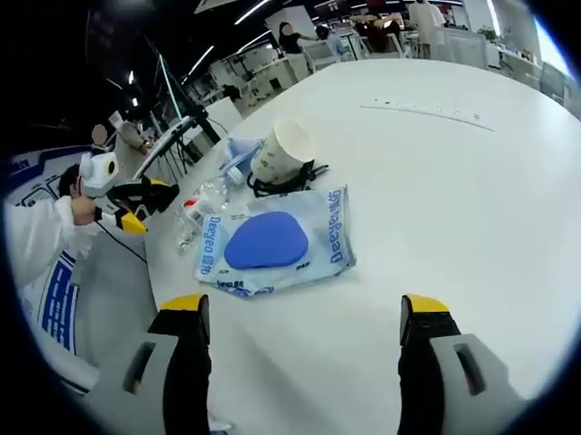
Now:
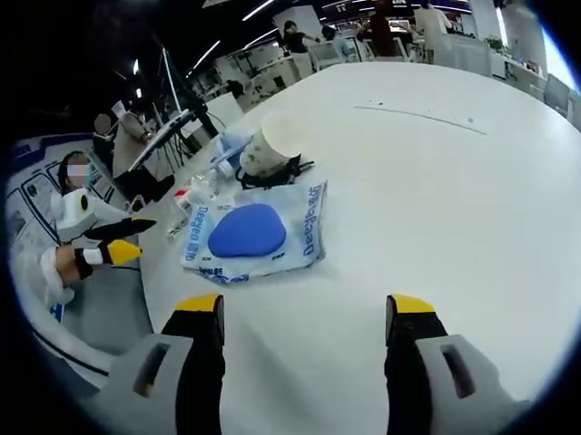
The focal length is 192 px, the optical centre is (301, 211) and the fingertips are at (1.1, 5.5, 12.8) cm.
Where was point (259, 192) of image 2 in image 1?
[274, 199]
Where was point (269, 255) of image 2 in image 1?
[292, 264]
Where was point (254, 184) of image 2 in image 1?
[268, 191]
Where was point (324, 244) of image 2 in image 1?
[353, 251]
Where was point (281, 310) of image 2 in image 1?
[311, 320]
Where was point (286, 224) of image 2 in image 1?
[307, 231]
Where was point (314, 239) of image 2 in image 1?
[341, 247]
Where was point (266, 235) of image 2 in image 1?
[287, 244]
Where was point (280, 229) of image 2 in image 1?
[301, 237]
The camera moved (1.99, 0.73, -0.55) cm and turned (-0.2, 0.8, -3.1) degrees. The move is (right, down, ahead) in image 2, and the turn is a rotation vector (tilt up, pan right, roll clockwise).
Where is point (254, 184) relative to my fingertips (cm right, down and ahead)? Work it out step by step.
Same point in image 1: (268, 191)
Lens distortion: too large to triangulate
Estimated depth ≈ 27.5 cm
Right of the camera ≈ -6.9 cm
Down from the camera ≈ -3.9 cm
From the fingertips = (right, down, depth) - fingertips = (-6.9, -3.9, 27.5) - (1.1, 5.5, 12.8) = (-8.0, -9.4, 14.7) cm
If I closed now, would that point be between the fingertips? no
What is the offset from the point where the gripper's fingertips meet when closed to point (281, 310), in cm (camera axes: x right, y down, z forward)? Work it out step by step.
Same point in image 1: (311, 320)
Lens distortion: too large to triangulate
Estimated depth ≈ 16.0 cm
Right of the camera ≈ -1.8 cm
Down from the camera ≈ 9.2 cm
From the fingertips = (right, down, depth) - fingertips = (-1.8, 9.2, 16.0) - (1.1, 5.5, 12.8) = (-2.9, 3.7, 3.2) cm
If I closed now, would that point be between the fingertips? no
